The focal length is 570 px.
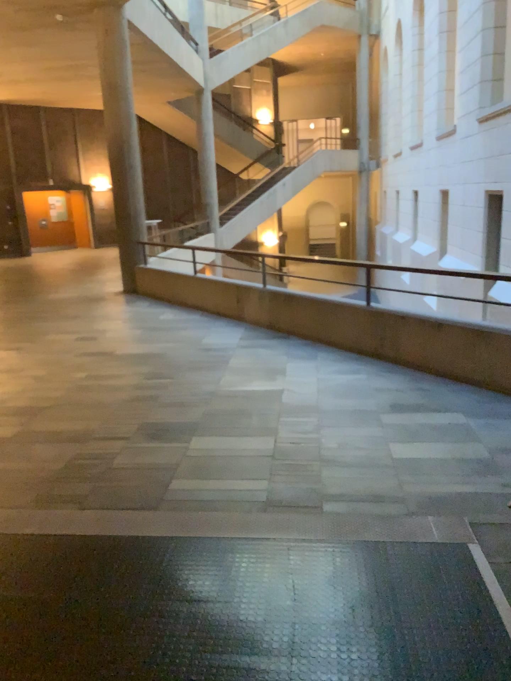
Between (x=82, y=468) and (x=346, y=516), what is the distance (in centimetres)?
171

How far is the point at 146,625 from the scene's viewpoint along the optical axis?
87.0 inches

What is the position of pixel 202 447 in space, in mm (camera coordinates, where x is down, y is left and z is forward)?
(776, 355, 3885)

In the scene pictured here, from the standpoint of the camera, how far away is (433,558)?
8.40 feet

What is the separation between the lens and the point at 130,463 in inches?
145

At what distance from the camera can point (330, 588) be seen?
93.9 inches

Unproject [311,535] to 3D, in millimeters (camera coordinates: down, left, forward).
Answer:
(990, -280, 2801)

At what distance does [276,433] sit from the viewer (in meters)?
4.05

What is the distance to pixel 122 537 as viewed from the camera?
2840 mm

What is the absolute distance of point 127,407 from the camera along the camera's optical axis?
4.66m

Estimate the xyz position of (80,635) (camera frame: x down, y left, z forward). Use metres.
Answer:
(1.15, 0.66, 2.17)

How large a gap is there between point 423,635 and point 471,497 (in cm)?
116

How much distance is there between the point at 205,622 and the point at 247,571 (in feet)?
1.17

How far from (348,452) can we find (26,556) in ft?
6.53

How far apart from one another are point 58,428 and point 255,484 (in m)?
1.75

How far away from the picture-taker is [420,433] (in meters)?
3.94

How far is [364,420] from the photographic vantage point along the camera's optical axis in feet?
13.8
